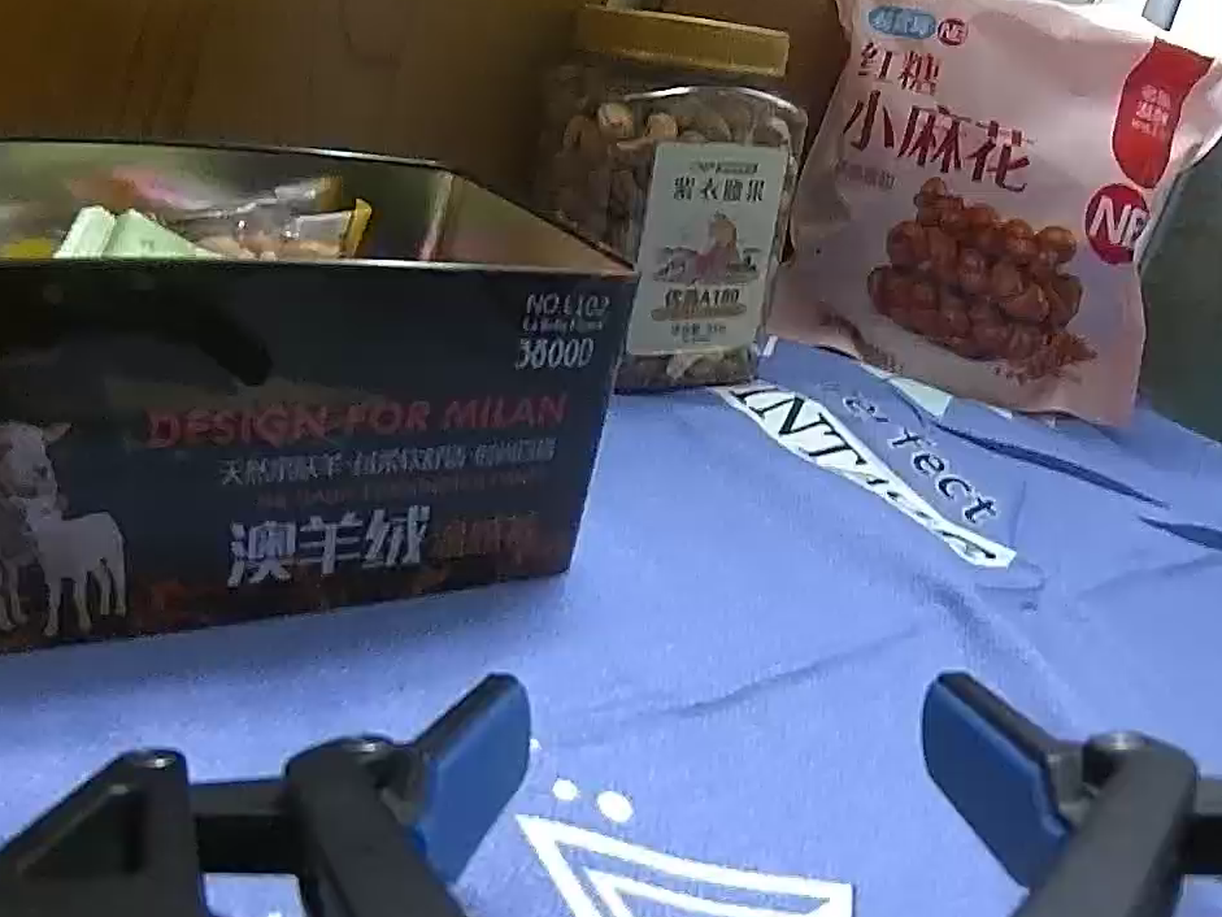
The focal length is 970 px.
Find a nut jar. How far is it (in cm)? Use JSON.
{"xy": [668, 159], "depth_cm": 35.3}
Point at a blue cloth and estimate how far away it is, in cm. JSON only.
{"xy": [726, 668], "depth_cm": 23.9}
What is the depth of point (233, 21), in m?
0.300
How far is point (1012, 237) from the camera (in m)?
0.461
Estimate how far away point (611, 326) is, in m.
0.231
